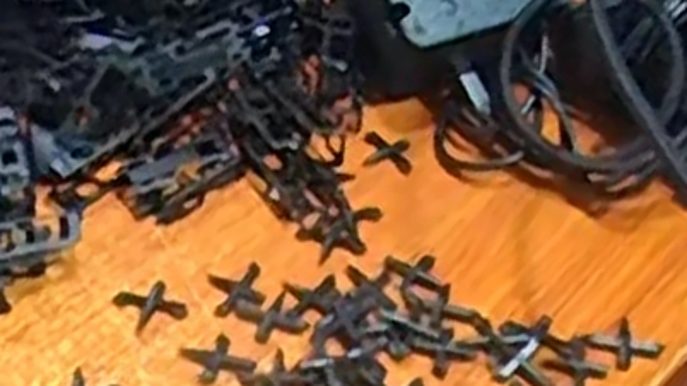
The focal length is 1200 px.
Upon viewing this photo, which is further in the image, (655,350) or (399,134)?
(399,134)

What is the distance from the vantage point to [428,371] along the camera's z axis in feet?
1.26

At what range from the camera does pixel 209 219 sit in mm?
430

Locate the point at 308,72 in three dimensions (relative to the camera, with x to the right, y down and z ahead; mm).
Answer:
(-14, -48, 481)

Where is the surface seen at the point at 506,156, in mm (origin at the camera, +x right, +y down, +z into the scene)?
(61, -14, 452)

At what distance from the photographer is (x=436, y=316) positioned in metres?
0.40

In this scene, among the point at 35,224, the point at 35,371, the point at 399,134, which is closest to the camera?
the point at 35,371

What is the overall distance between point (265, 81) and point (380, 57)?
4.8 centimetres

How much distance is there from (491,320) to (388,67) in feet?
0.41

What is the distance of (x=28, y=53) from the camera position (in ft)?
1.50

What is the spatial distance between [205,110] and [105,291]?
0.284ft

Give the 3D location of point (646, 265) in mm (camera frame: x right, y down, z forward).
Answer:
(105, 25, 420)

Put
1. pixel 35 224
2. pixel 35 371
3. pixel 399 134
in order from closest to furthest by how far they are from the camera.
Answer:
pixel 35 371 < pixel 35 224 < pixel 399 134

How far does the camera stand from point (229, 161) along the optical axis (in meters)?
0.45

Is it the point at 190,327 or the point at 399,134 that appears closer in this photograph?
the point at 190,327

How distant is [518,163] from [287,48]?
0.342 feet

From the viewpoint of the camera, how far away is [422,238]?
42.9 cm

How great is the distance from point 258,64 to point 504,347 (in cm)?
15.3

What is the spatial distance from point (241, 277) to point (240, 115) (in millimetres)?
73

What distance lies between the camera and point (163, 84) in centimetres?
44.2

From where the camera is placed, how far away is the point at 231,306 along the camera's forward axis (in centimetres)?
40.0

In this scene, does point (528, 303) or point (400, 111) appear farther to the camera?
point (400, 111)

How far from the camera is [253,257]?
0.42 metres
